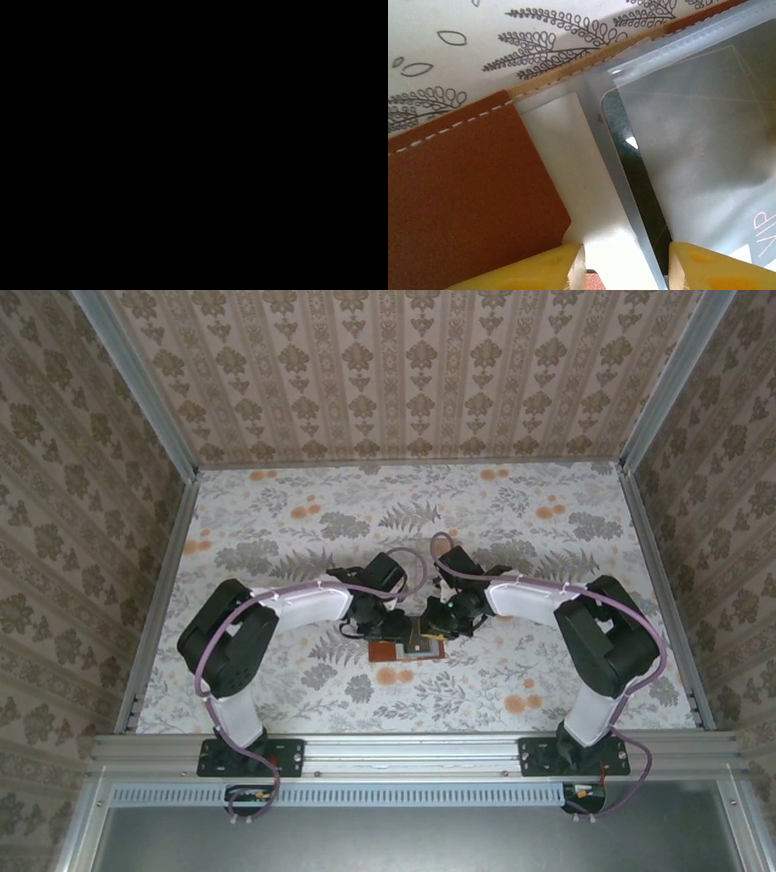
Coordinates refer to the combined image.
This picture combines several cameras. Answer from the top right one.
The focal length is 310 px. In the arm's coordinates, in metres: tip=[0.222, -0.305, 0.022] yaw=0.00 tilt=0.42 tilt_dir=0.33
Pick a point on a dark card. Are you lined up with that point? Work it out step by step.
Dark card: at (643, 190)
Going straight down, the gripper lands at: (619, 247)
Offset right in the picture ≈ 0.008 m
Offset up in the picture ≈ 0.019 m
Picture right, in the arm's axes = (cos(yaw), sin(yaw)) = (cos(0.00), sin(0.00)) = (1.000, 0.000)
Picture up, in the arm's axes = (-sin(yaw), cos(yaw)) = (0.000, 1.000)
Move = offset right · picture right + offset up · picture up = 0.008 · (1.000, 0.000) + 0.019 · (0.000, 1.000) = (0.008, 0.019) m
Goal = tip + move = (0.222, -0.305) + (0.008, 0.019) = (0.230, -0.286) m
Distance to move = √(0.008² + 0.019²) = 0.021 m
Lined up (within 0.02 m)? 0.021 ≥ 0.02, so no
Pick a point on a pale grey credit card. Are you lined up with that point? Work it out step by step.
Pale grey credit card: at (721, 135)
Going straight down, the gripper lands at: (619, 247)
Offset right in the picture ≈ 0.034 m
Offset up in the picture ≈ 0.034 m
Picture right, in the arm's axes = (cos(yaw), sin(yaw)) = (cos(0.00), sin(0.00)) = (1.000, 0.000)
Picture up, in the arm's axes = (-sin(yaw), cos(yaw)) = (0.000, 1.000)
Move = offset right · picture right + offset up · picture up = 0.034 · (1.000, 0.000) + 0.034 · (0.000, 1.000) = (0.034, 0.034) m
Goal = tip + move = (0.222, -0.305) + (0.034, 0.034) = (0.256, -0.271) m
Distance to move = √(0.034² + 0.034²) = 0.048 m
Lined up (within 0.02 m)? 0.048 ≥ 0.02, so no
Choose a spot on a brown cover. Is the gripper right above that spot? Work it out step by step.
Brown cover: at (449, 190)
Going straight down, the gripper lands at: (619, 247)
Offset right in the picture ≈ -0.043 m
Offset up in the picture ≈ 0.029 m
Picture right, in the arm's axes = (cos(yaw), sin(yaw)) = (cos(0.00), sin(0.00)) = (1.000, 0.000)
Picture up, in the arm's axes = (-sin(yaw), cos(yaw)) = (0.000, 1.000)
Move = offset right · picture right + offset up · picture up = -0.043 · (1.000, 0.000) + 0.029 · (0.000, 1.000) = (-0.043, 0.029) m
Goal = tip + move = (0.222, -0.305) + (-0.043, 0.029) = (0.179, -0.276) m
Distance to move = √((-0.043)² + 0.029²) = 0.052 m
Lined up (within 0.02 m)? 0.052 ≥ 0.02, so no
